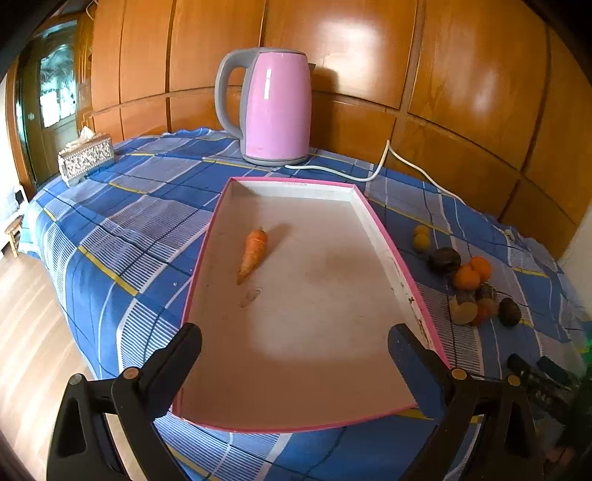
Input: Say the depth of point x=381, y=379. Measure in cm. Use a full sentence.
Output: From where the picture was taken, point x=381, y=379 is about 14.7 cm away.
Input: Roughly how much farther back than point x=458, y=234 is point x=412, y=125, in cm? Use a full sentence.
Output: Subtracting the depth of point x=458, y=234 from that of point x=412, y=125 gives 8.7 cm.
Input: How far back from the lens is point x=337, y=144, in cm? Use a full sentence.
Output: The depth of point x=337, y=144 is 53.1 cm.
Input: Point x=410, y=88 or point x=149, y=151: which one is nearer the camera? Use a full sentence.
Output: Looking at point x=410, y=88 and point x=149, y=151, the camera sits closer to point x=410, y=88.
Input: Give me the range from the camera to point x=401, y=178. Measure in cm. Use a full sentence.
Output: The range from the camera to point x=401, y=178 is 46.5 cm.
